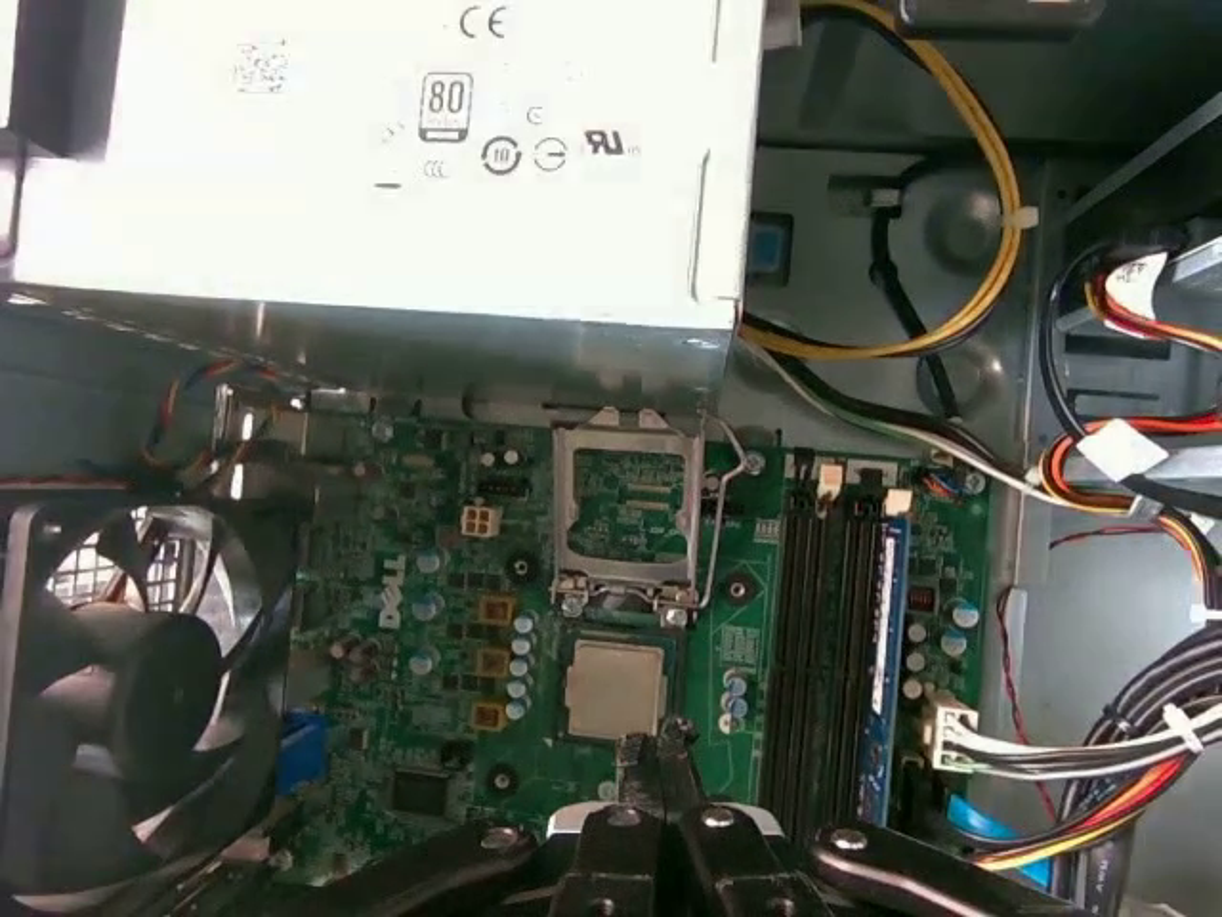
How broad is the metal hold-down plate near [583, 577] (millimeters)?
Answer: 46 mm
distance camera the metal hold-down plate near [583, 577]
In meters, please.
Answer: 0.260 m
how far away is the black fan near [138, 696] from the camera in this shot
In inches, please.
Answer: 6.5 in
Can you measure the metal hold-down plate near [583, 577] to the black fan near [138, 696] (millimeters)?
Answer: 135 mm
